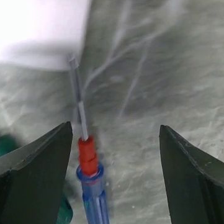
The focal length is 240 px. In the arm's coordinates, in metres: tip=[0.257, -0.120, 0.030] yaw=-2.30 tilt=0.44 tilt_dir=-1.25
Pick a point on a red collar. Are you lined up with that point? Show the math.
Red collar: pixel (88, 157)
Going straight down, the gripper lands at: (109, 111)
Gap right in the image: about -0.018 m
Gap up in the image: about -0.029 m
Image right, in the arm's axes = (cos(yaw), sin(yaw)) = (cos(-2.30), sin(-2.30)) = (-0.666, -0.746)
Image up, in the arm's axes = (-sin(yaw), cos(yaw)) = (0.746, -0.666)
Move = gap right * image right + gap up * image up = -0.018 * (-0.666, -0.746) + (-0.029) * (0.746, -0.666) = (-0.010, 0.033) m
Goal = tip + move = (0.257, -0.120) + (-0.010, 0.033) = (0.247, -0.087) m
Distance to move = sqrt((-0.010)^2 + 0.033^2) = 0.034 m
Lined up (within 0.02 m)? 0.034 >= 0.02, so no
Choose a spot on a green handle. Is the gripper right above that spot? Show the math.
Green handle: pixel (0, 146)
Going straight down, the gripper lands at: (109, 111)
Gap right in the image: about -0.072 m
Gap up in the image: about -0.012 m
Image right, in the arm's axes = (cos(yaw), sin(yaw)) = (cos(-2.30), sin(-2.30)) = (-0.666, -0.746)
Image up, in the arm's axes = (-sin(yaw), cos(yaw)) = (0.746, -0.666)
Move = gap right * image right + gap up * image up = -0.072 * (-0.666, -0.746) + (-0.012) * (0.746, -0.666) = (0.039, 0.062) m
Goal = tip + move = (0.257, -0.120) + (0.039, 0.062) = (0.296, -0.058) m
Distance to move = sqrt(0.039^2 + 0.062^2) = 0.073 m
Lined up (within 0.02 m)? 0.073 >= 0.02, so no
